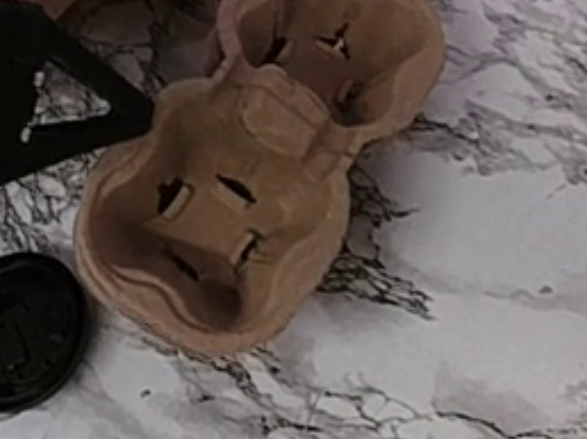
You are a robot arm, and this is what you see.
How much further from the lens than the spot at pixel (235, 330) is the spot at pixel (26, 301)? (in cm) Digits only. 8.9
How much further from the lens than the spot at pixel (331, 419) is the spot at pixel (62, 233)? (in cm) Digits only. 8.7
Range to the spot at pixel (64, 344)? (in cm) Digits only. 39.4
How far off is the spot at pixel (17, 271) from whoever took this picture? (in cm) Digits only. 41.1
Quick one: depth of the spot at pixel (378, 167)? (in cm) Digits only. 40.7
